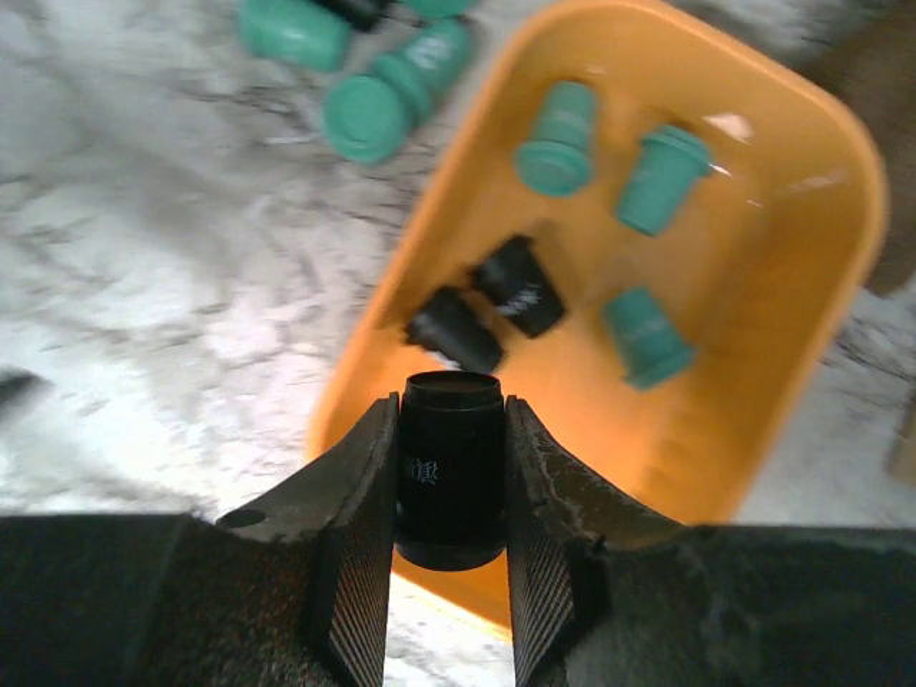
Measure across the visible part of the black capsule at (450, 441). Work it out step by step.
Physical span ≈ 4.9 cm
Endpoints: (450, 371), (450, 571)
Span in the image = 571 - 371 = 200 px
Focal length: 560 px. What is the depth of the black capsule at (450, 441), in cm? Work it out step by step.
Distance = focal length * physical span / span in the image = 560 * 4.9 / 200 = 13.7 cm
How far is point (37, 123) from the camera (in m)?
0.268
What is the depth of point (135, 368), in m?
0.275
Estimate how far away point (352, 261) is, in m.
0.276
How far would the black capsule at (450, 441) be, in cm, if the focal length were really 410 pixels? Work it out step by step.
Distance = focal length * physical span / span in the image = 410 * 4.9 / 200 = 10.0 cm
